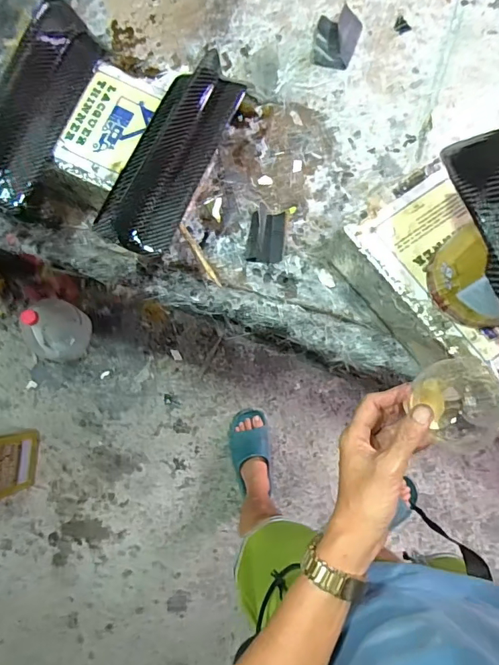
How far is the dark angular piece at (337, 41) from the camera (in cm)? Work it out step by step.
Edge pixels: (345, 4), (344, 69)
Real size ~ 9.6 cm
Size in the image = sqrt((345 - 344)**2 + (69 - 4)**2) = 65 px
Focal length ~ 460 px
Distance = focal length * real size / size in the image = 460 * 9.6 / 65 = 67.9 cm
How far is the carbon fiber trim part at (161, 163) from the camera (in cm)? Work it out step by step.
Edge pixels: (217, 52), (120, 246)
Real size ~ 26.4 cm
Size in the image = sqrt((217 - 120)**2 + (246 - 52)**2) = 217 px
Distance = focal length * real size / size in the image = 460 * 26.4 / 217 = 56.0 cm
